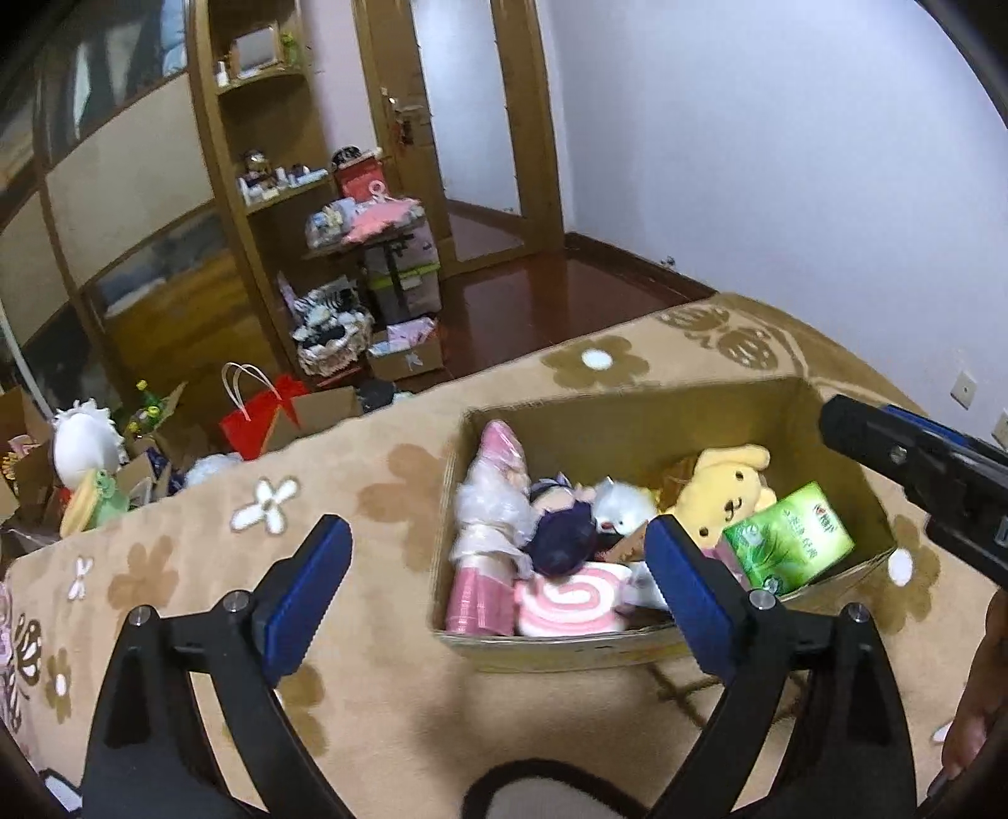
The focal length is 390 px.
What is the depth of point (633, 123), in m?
1.27
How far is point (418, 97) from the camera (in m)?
1.33
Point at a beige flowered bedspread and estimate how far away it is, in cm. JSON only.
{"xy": [397, 721], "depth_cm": 19.1}
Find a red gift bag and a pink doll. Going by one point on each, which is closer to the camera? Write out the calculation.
Red gift bag: pixel (246, 428), depth ≈ 74.0 cm
Pink doll: pixel (495, 518), depth ≈ 18.8 cm
Depths: 18.8 < 74.0
Answer: pink doll
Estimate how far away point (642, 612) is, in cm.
17.9
